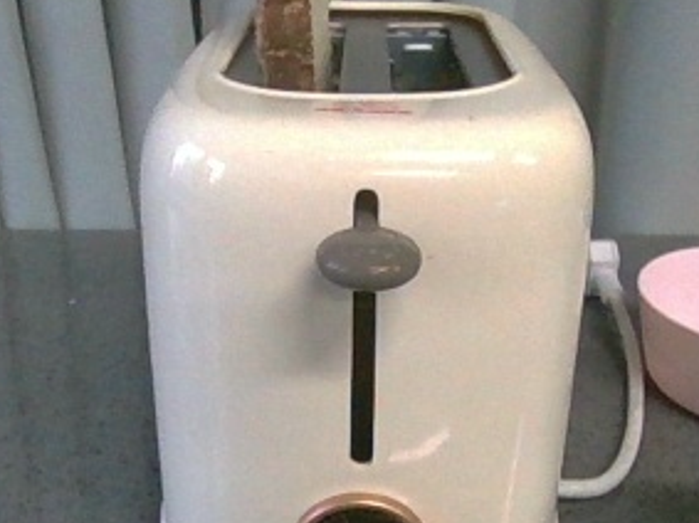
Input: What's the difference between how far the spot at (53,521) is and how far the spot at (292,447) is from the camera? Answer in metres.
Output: 0.085 m
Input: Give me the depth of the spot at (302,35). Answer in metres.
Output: 0.307 m
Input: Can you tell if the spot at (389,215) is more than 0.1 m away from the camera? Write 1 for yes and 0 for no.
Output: 1
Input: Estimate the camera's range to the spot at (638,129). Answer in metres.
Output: 0.619 m
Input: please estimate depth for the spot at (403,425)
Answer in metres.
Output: 0.263 m
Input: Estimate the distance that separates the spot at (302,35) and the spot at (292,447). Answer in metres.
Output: 0.125 m
